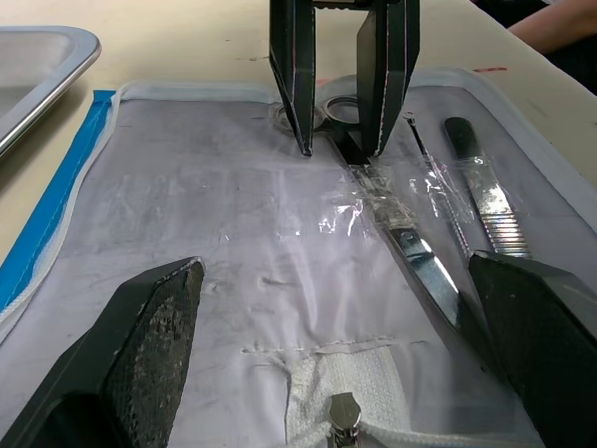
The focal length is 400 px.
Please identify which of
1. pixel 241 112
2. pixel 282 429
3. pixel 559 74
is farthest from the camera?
pixel 559 74

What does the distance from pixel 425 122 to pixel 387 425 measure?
117mm

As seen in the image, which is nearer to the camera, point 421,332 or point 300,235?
point 421,332

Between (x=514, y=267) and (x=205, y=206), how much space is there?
0.286 feet

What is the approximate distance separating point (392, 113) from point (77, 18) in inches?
9.72

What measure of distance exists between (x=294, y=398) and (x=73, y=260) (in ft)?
0.238

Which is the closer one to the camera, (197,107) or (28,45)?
(197,107)

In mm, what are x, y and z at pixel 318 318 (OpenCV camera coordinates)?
(5, 23, 96)

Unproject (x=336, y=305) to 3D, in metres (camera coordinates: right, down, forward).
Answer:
(0.009, 0.020, 0.099)

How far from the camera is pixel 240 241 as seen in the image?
114mm

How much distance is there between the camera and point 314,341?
92 mm

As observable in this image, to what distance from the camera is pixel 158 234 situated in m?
0.117

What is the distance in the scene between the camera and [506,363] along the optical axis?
8.4 centimetres

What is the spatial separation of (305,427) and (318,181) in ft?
0.252

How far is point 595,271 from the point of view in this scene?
0.102 metres

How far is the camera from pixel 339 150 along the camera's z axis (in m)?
0.144

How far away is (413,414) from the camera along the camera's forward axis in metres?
0.080

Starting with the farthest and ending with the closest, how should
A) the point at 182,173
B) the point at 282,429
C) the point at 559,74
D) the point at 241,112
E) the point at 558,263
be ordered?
1. the point at 559,74
2. the point at 241,112
3. the point at 182,173
4. the point at 558,263
5. the point at 282,429

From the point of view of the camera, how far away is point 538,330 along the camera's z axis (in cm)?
7.1

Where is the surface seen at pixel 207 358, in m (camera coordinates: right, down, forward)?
(-0.021, 0.031, 0.090)

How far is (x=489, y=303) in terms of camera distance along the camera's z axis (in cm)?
9.1

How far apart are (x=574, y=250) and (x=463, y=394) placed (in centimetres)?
5.6

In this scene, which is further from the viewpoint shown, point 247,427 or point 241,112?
point 241,112
